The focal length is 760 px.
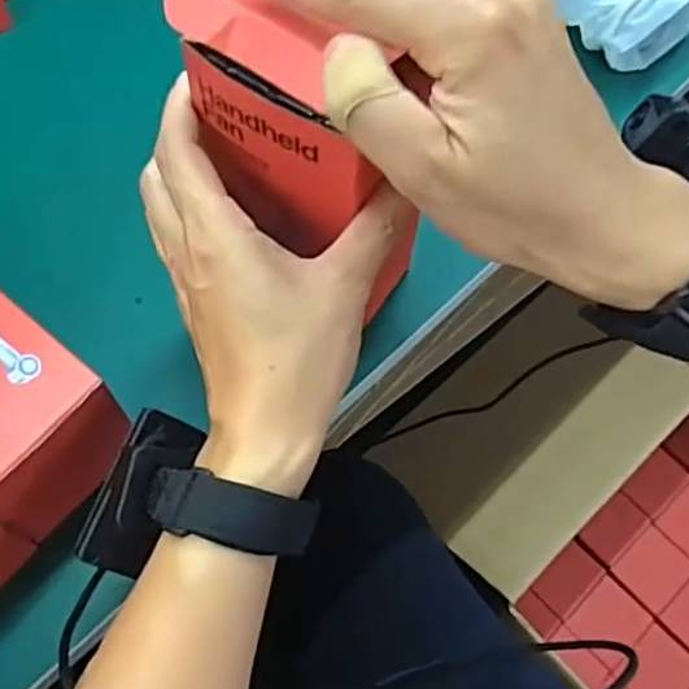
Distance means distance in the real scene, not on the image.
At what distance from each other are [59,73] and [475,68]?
417 millimetres

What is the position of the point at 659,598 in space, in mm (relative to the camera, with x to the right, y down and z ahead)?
(379, 309, 899)

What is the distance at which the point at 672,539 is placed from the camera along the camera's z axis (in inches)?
36.50

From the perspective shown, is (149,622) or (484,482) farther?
(484,482)

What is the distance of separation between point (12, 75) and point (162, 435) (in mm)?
339

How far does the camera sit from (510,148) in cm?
22.8

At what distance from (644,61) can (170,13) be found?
0.365m

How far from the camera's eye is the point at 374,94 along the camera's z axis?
227 millimetres

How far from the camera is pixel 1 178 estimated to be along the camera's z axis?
0.552 metres

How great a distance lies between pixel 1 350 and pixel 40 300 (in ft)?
0.868

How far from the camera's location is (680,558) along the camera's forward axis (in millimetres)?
917

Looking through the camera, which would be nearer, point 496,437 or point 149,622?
point 149,622

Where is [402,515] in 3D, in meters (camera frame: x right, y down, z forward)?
(0.052, 0.154, 0.666)

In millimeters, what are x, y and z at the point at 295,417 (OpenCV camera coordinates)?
(-19, 29, 287)

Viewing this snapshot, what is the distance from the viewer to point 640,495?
94.3 cm

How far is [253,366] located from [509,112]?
0.424 ft

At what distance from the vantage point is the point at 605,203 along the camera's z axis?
0.247m

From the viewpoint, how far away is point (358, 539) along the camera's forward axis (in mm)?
619

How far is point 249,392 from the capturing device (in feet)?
0.948

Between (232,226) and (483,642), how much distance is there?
17.02 inches
